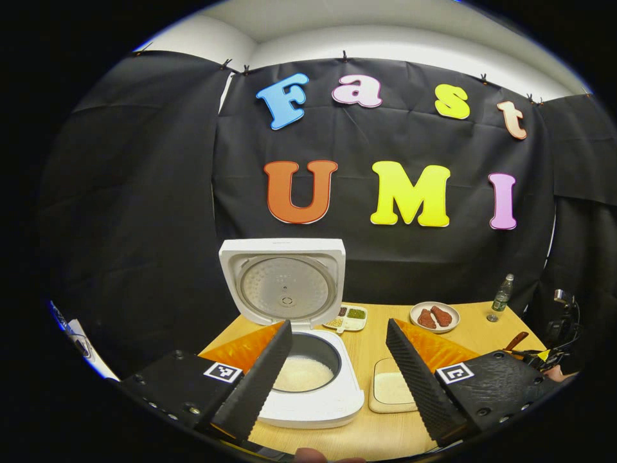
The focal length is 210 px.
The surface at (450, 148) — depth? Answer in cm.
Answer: It's 63.9 cm away.
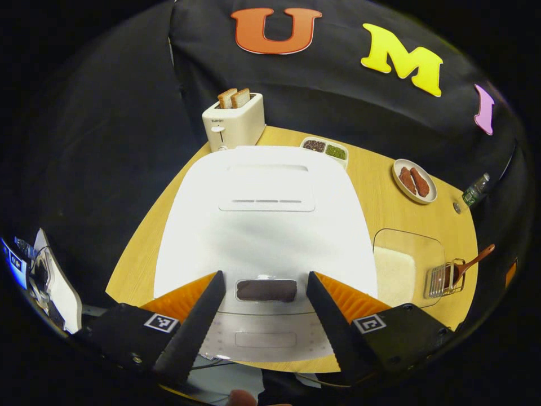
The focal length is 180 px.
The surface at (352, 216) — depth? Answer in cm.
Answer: It's 18.3 cm away.
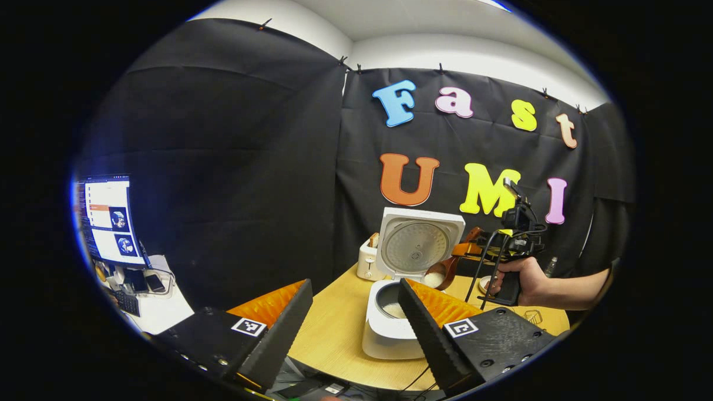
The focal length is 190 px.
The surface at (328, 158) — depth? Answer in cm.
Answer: It's 95.9 cm away.
